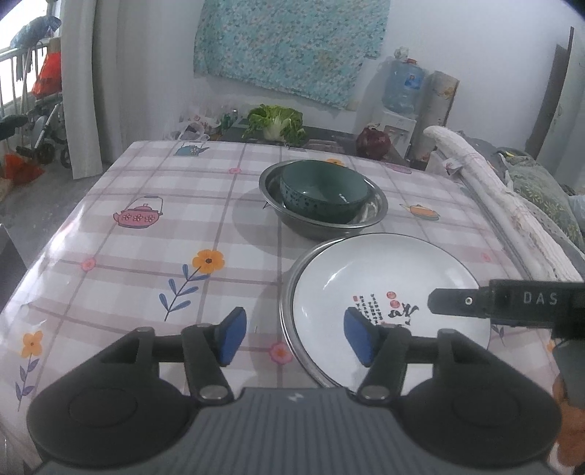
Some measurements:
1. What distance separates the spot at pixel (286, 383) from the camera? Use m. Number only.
0.202
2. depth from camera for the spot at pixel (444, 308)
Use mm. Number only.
139
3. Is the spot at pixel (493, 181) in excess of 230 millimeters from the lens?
Yes
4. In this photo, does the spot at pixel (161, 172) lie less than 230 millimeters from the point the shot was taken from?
No
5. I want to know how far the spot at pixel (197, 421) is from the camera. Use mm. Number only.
48
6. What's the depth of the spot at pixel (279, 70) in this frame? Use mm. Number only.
1728
